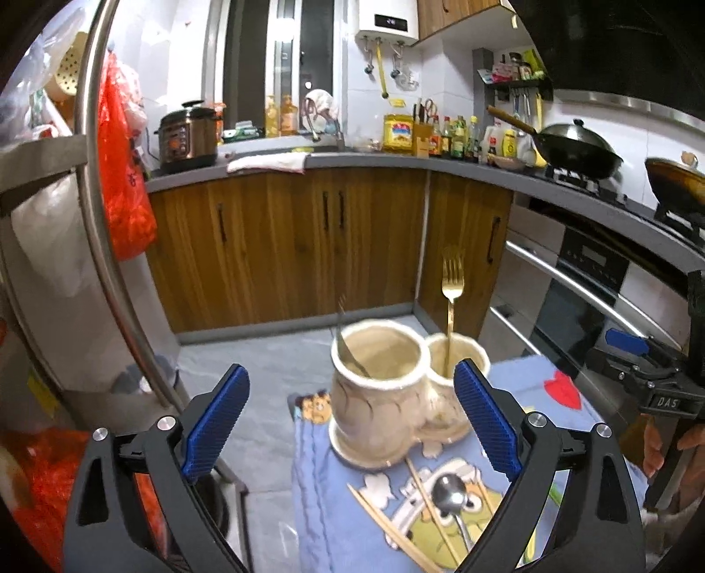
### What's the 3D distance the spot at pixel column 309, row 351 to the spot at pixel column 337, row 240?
approx. 0.497m

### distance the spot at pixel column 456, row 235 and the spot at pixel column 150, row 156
approx. 1.325m

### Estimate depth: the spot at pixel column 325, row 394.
approx. 0.360m

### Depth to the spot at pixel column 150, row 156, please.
approx. 0.830m

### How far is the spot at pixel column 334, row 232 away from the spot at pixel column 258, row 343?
approx. 0.615m

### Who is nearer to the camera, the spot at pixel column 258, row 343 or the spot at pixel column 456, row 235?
the spot at pixel column 456, row 235

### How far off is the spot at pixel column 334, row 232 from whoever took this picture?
approx. 1.070m

